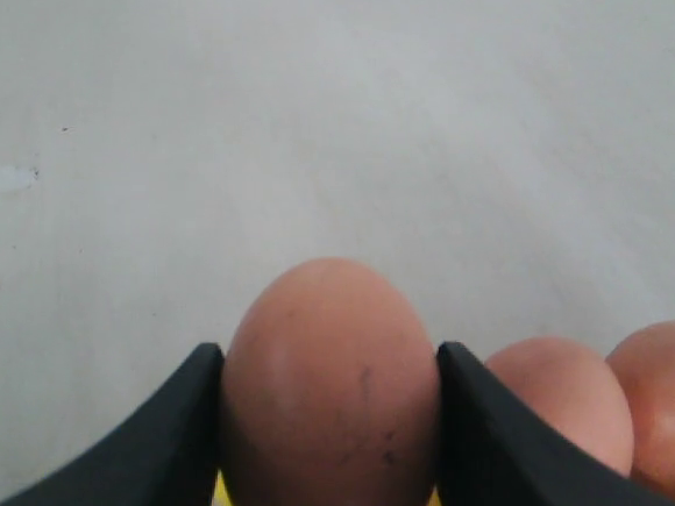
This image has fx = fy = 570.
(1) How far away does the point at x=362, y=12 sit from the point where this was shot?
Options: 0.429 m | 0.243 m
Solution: 0.429 m
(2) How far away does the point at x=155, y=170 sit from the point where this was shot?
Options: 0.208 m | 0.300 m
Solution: 0.300 m
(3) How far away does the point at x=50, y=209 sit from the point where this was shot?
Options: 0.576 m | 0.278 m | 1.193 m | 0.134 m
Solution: 0.278 m
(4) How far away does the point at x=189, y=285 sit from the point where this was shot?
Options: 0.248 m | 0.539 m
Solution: 0.248 m
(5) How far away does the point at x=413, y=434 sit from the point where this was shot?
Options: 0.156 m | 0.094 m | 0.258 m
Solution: 0.094 m
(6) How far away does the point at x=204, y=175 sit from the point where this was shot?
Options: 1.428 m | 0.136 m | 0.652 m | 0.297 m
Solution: 0.297 m
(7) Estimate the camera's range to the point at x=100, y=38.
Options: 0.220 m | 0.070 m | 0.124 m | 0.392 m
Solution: 0.392 m
